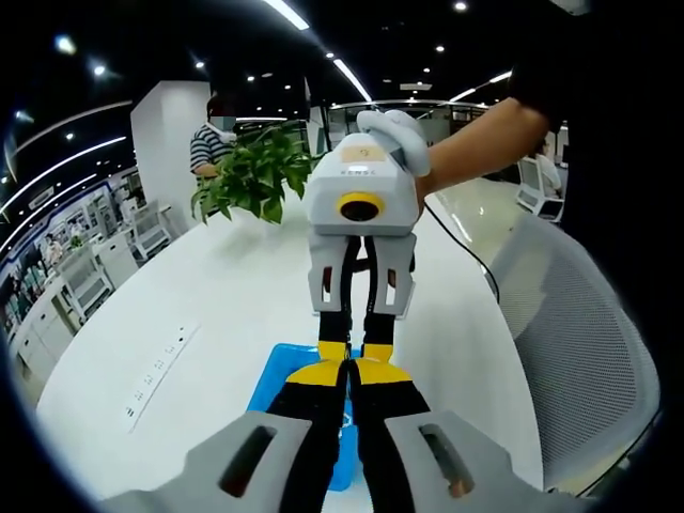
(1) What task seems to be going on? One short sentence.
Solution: Someone is using hand-held grippers to handle something over a blue tray.
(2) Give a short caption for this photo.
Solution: Two grippers meeting over a white office table
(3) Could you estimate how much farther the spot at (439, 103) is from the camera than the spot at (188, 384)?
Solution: It's 425.1 centimetres deeper.
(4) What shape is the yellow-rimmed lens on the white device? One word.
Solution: Round
